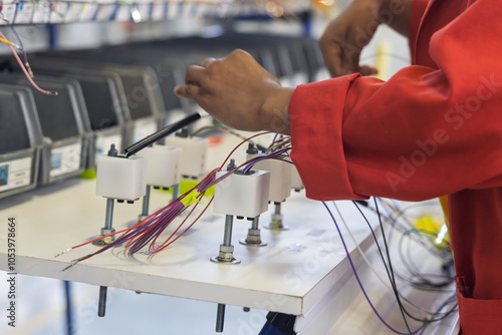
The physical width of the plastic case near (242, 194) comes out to 2.3 inches.
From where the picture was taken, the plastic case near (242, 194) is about 50.9 inches away.
